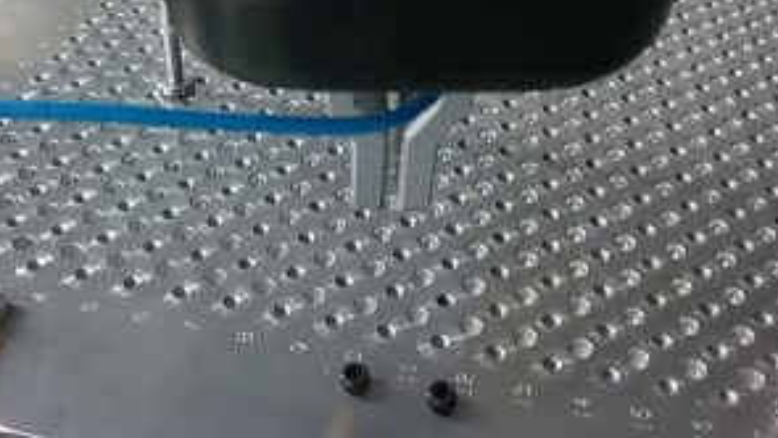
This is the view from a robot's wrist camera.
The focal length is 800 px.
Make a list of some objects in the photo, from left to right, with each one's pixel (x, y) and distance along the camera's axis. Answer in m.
- metal rod: [175, 85], 0.405 m
- black bolt: [354, 378], 0.281 m
- black bolt: [441, 397], 0.276 m

